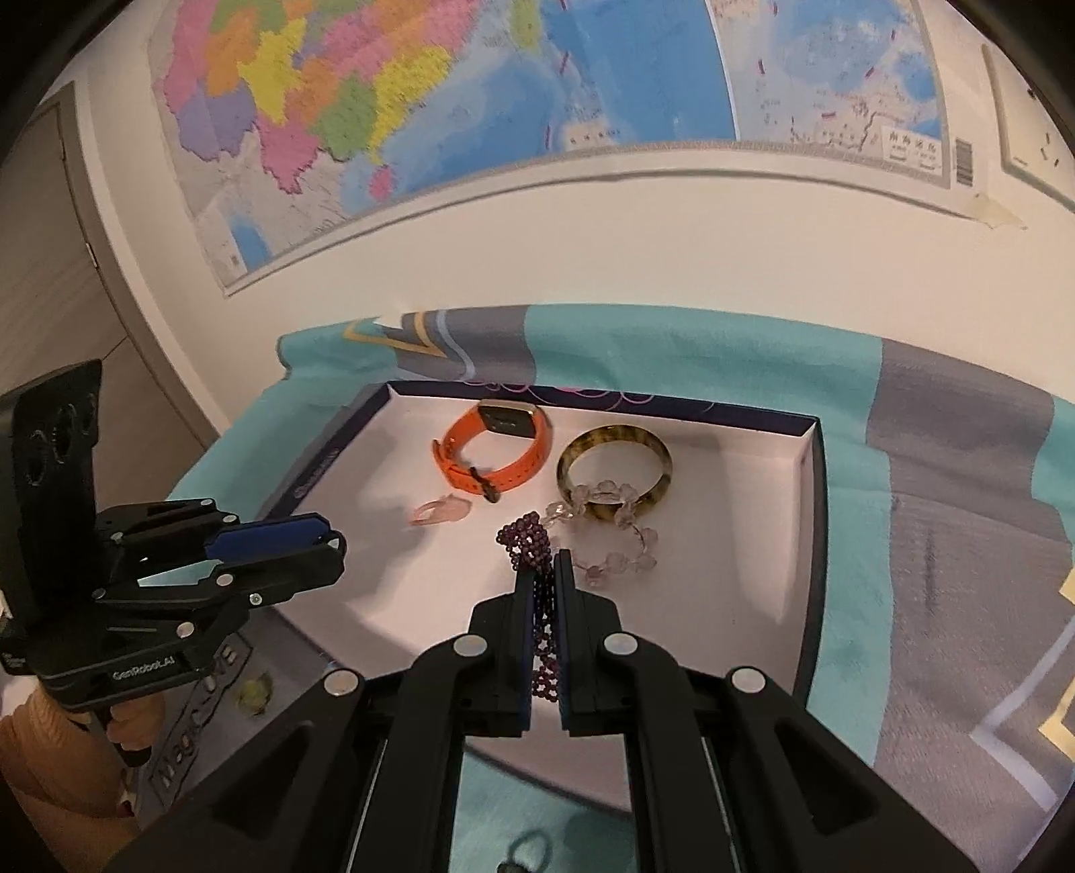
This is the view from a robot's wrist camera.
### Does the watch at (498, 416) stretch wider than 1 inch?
Yes.

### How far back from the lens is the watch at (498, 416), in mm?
255 millimeters.

